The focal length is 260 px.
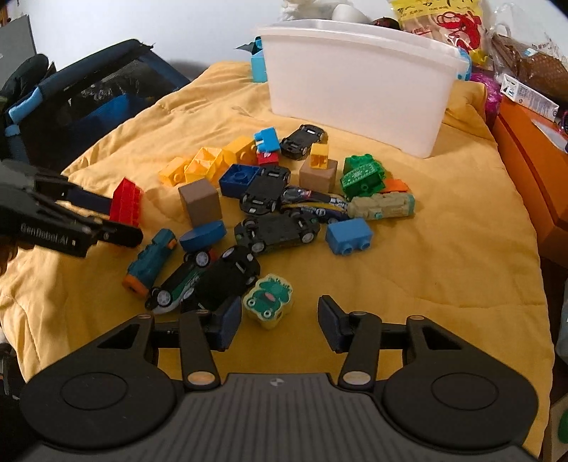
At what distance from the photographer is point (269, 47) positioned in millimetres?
285

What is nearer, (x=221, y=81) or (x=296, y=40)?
(x=296, y=40)

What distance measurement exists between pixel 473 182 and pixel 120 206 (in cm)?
38.5

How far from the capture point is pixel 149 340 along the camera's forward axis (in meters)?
0.073

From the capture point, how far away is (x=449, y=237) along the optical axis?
202 mm

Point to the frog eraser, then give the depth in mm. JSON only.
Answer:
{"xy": [268, 300], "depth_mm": 161}

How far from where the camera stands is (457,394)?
0.044m

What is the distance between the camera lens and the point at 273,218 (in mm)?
214

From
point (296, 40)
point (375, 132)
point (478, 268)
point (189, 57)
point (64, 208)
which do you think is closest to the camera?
point (64, 208)

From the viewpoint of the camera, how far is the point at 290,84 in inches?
12.65

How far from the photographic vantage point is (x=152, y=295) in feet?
0.544

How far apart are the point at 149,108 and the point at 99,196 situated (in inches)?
10.32

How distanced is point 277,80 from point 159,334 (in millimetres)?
357

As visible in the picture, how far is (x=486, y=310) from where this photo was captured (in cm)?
15.5

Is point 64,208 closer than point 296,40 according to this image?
Yes

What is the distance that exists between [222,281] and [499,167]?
385 millimetres

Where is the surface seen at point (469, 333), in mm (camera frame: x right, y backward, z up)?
(135, -147, -67)

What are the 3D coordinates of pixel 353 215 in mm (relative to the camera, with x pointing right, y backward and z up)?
(59, -214, 20)
